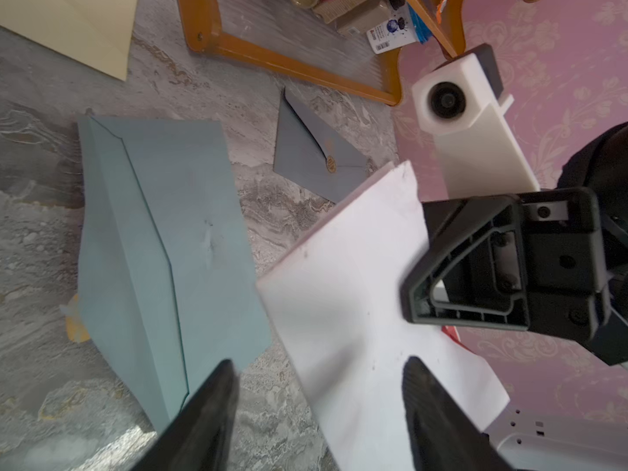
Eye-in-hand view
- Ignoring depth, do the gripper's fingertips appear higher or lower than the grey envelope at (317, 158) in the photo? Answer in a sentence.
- In the photo, the gripper's fingertips appear lower than the grey envelope at (317, 158).
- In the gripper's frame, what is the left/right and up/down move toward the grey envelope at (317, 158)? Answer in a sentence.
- The sideways and vertical offset from the gripper's axis to the grey envelope at (317, 158) is 0.5 cm to the left and 4.4 cm down.
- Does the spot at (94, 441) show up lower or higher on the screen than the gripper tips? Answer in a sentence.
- The spot at (94, 441) is lower in the 2D image.
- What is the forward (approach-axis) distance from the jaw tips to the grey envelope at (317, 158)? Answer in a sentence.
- The remaining forward travel before the fingers are even with the grey envelope at (317, 158) is 33.6 cm.
